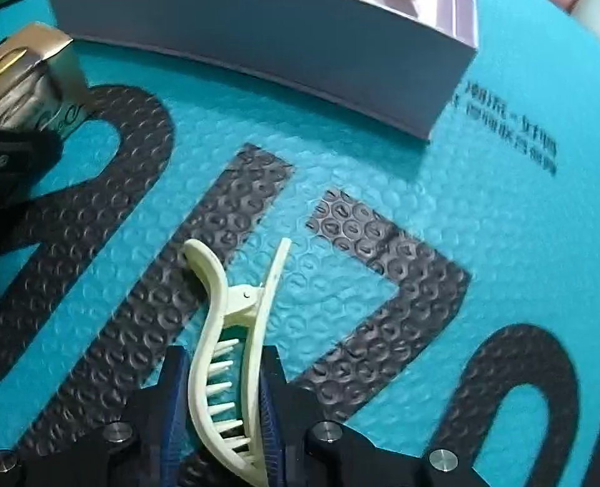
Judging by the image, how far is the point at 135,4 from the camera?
0.492ft

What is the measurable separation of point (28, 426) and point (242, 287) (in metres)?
0.093

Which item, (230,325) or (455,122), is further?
(455,122)

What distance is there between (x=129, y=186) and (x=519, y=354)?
17.8 centimetres

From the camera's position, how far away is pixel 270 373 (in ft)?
0.338

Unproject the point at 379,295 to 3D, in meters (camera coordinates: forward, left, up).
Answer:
(0.141, -0.030, -0.019)

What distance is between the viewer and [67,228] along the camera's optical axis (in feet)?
0.432

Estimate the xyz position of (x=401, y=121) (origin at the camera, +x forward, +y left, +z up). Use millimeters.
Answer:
(171, -49, 57)

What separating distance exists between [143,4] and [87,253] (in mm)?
124

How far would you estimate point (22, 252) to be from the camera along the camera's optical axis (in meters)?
0.125

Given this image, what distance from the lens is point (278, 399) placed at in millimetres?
92

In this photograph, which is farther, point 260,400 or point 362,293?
point 362,293

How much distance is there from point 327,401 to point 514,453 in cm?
8.8

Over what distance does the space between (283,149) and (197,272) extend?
6.6 cm

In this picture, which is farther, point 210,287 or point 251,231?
point 251,231

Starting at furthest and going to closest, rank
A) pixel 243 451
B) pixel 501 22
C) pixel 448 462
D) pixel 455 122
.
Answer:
pixel 501 22
pixel 455 122
pixel 243 451
pixel 448 462

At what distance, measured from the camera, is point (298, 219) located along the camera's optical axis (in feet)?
0.485

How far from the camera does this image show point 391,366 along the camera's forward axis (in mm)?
131

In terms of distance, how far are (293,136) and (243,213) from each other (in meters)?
0.044

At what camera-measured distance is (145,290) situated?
0.419 feet

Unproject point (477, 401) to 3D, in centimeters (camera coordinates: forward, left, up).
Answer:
(13.1, -7.3, -6.0)

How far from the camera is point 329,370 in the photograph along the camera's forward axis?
12.7 centimetres

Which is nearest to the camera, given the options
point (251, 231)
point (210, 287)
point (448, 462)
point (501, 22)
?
point (448, 462)
